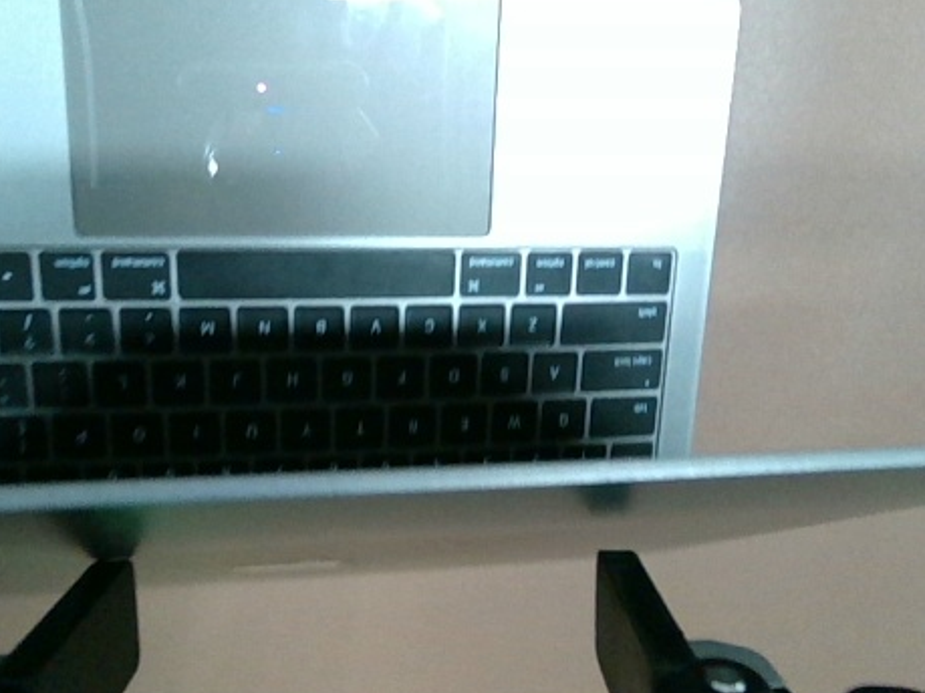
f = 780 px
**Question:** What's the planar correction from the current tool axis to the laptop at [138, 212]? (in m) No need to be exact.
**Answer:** Left 0.08 m and up 0.07 m

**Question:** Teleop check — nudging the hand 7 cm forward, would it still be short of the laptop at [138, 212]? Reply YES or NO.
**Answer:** YES

